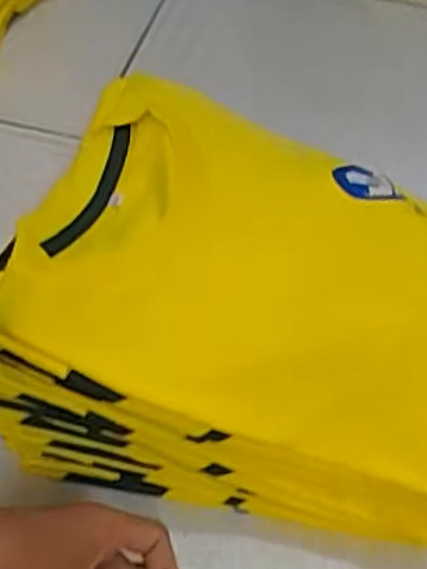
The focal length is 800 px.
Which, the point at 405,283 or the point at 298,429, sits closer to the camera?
the point at 298,429

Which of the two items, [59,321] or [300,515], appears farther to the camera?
[300,515]

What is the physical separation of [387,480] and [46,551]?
0.642 feet

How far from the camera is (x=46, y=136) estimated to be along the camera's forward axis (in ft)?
2.53

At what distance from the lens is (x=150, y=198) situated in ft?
1.70

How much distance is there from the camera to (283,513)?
498 millimetres

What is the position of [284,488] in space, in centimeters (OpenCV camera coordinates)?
(4.4, 12.5, 48.1)

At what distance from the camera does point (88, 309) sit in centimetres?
44.7

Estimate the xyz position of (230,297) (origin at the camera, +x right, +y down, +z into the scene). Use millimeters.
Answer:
(10, 8, 473)

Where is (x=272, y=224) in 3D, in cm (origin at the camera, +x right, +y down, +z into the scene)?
(3.8, -3.8, 51.3)

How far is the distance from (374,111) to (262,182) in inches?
25.97

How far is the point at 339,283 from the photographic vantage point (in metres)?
0.50

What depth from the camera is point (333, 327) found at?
19.00 inches

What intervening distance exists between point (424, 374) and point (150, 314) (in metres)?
0.17

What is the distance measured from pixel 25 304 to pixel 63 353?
0.118 ft

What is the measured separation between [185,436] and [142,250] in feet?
0.37

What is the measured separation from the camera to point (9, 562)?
1.257 feet

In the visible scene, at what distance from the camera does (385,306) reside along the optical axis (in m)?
0.50

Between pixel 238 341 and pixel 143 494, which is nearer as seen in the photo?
pixel 238 341

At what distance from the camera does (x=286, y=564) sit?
0.49 metres

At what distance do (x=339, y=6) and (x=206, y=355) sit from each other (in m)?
0.69
